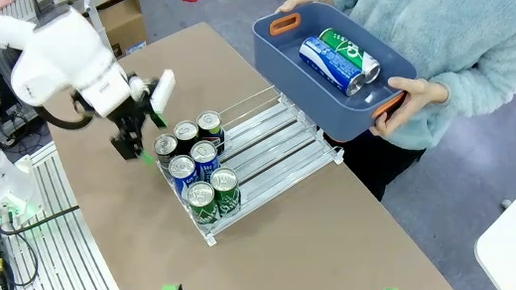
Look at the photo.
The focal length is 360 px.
Moving leftward in the image from the blue can at (x=318, y=54), is the gripper heading away from or toward the green beverage can at (x=225, y=183)?
toward

If you trim the photo inward from its right edge, which gets cut off first, the green beverage can at (x=225, y=183) or the blue can at (x=318, y=54)?
the blue can

